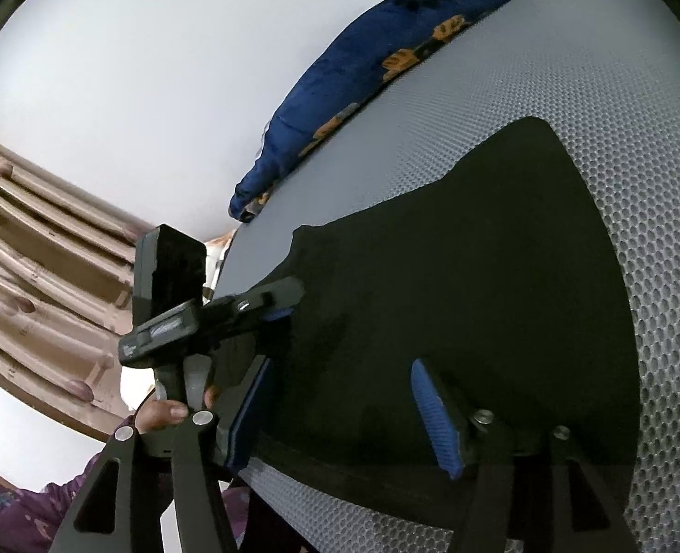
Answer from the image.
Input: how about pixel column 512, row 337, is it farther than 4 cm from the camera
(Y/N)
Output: Y
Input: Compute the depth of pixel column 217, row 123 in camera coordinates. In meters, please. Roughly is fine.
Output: Around 0.60 m.
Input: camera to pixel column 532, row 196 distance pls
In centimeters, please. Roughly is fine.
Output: I'd estimate 11 cm.
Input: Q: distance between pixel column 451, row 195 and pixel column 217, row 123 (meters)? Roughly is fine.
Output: Straight line: 0.67 m.
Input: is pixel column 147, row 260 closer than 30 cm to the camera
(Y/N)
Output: Y
